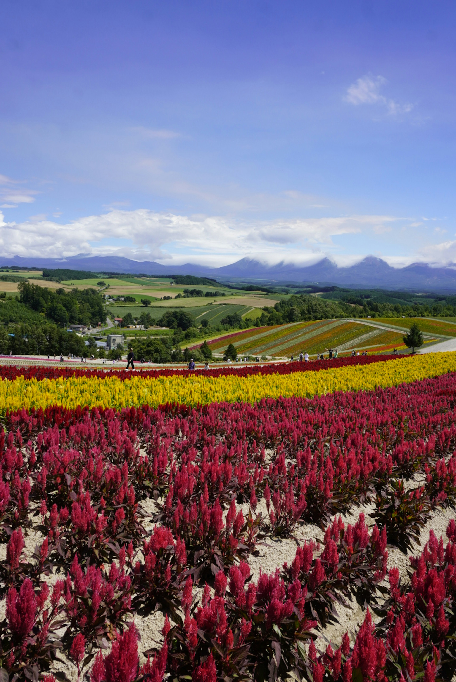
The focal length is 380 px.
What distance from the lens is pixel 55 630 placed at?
3219 millimetres

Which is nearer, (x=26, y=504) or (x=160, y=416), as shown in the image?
(x=26, y=504)

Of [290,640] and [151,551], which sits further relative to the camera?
[151,551]

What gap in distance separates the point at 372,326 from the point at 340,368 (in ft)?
195

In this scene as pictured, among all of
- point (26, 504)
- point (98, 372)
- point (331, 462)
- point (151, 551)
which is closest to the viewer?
point (151, 551)

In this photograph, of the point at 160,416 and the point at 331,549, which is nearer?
the point at 331,549

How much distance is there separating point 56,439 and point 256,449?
3261 mm

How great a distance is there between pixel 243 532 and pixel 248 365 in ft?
103

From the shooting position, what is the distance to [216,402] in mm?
9844

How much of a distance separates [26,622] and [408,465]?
6.07 meters

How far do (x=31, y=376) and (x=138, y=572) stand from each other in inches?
510

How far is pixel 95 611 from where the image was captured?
2848 millimetres

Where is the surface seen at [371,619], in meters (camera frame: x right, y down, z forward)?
(1.09, 2.12, 2.87)

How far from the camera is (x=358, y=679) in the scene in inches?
94.7

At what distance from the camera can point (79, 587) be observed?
9.57 ft

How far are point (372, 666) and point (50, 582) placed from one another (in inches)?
116

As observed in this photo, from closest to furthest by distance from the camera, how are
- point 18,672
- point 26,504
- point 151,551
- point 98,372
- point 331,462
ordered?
point 18,672 → point 151,551 → point 26,504 → point 331,462 → point 98,372

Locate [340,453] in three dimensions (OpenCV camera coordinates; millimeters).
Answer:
(1857, 1855, 6195)

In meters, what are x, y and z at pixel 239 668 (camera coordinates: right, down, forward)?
(0.08, 2.30, 2.64)

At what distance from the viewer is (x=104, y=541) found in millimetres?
3783

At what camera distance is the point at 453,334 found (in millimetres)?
67938

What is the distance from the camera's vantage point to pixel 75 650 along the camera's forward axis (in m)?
2.47

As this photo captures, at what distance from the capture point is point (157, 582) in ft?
11.1
